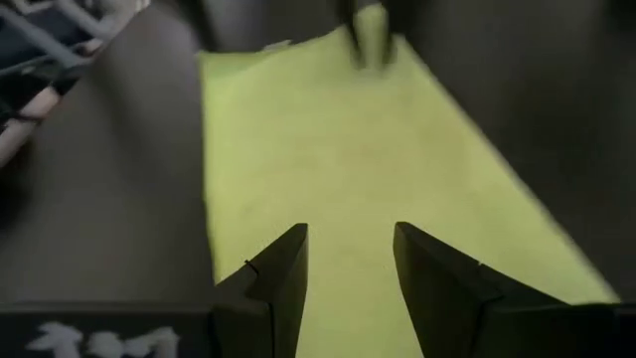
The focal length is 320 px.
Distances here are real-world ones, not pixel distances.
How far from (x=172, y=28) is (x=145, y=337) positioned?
405mm

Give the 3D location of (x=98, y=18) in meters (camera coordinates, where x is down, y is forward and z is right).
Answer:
(-0.724, 1.422, -0.980)

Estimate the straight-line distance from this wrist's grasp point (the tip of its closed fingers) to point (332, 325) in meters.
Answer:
0.051

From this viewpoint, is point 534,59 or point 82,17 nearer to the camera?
point 534,59

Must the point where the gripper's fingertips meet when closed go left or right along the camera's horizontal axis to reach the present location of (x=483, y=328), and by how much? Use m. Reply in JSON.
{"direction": "right", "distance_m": 0.019}

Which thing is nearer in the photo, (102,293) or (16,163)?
(102,293)

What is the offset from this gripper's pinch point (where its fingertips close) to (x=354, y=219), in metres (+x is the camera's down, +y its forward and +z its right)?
(0.001, 0.059, 0.008)

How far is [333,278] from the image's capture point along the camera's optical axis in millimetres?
149

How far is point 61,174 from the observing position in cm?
23.7

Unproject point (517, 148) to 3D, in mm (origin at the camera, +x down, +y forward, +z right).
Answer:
(-18, 178, 110)

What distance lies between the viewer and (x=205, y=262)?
0.555 feet

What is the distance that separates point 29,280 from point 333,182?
18.2cm

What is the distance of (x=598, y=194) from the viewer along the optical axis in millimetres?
153

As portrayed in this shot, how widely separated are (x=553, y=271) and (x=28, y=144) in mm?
374

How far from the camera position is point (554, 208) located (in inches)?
6.03

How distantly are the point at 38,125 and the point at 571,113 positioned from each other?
409 millimetres

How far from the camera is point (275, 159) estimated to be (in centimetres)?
20.6

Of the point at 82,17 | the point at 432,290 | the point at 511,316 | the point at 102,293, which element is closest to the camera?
the point at 511,316

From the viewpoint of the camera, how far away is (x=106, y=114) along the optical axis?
27.6cm

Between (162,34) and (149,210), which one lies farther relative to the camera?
(162,34)

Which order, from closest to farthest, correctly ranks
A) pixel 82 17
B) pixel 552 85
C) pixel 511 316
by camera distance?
pixel 511 316
pixel 552 85
pixel 82 17

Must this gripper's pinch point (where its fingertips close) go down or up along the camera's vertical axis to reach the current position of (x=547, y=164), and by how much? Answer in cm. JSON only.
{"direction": "up", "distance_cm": 2.7}

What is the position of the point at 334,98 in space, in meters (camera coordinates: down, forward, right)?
(-0.059, 0.232, 0.011)

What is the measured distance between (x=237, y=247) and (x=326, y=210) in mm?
51

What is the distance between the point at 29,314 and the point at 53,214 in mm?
228

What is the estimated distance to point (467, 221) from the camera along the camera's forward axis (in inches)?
6.11

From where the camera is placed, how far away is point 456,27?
263mm
